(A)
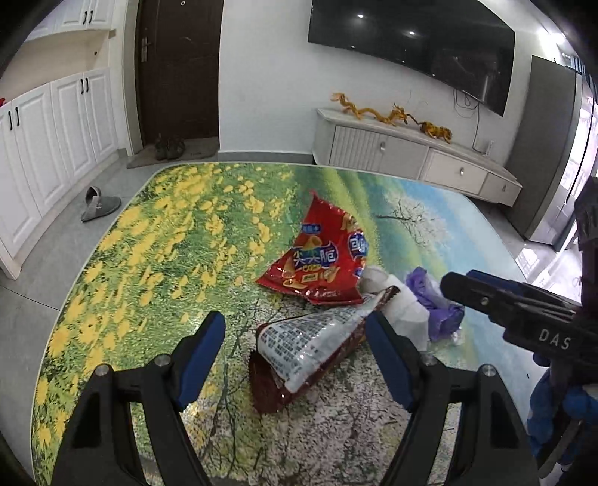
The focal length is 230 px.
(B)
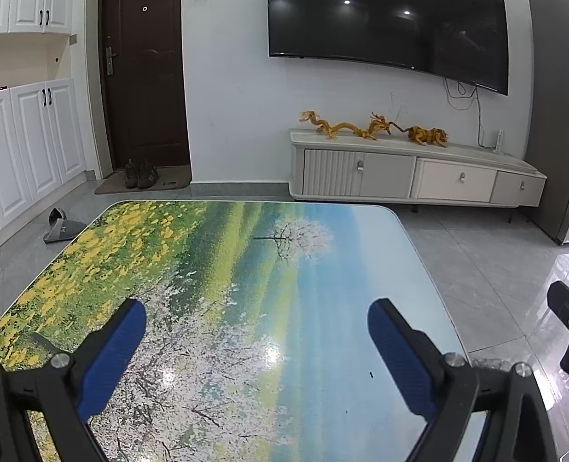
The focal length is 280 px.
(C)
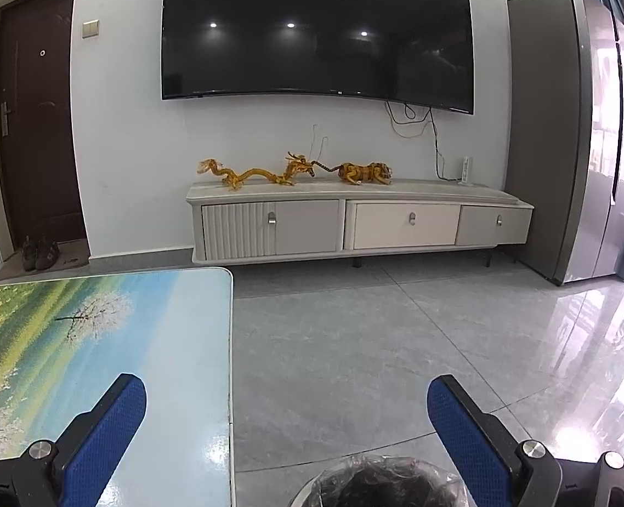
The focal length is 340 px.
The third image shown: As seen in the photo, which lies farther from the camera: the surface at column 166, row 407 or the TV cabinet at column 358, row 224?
The TV cabinet at column 358, row 224.
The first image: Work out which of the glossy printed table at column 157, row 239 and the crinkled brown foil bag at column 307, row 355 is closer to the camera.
The crinkled brown foil bag.
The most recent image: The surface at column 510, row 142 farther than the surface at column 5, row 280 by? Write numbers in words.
Sixteen inches.
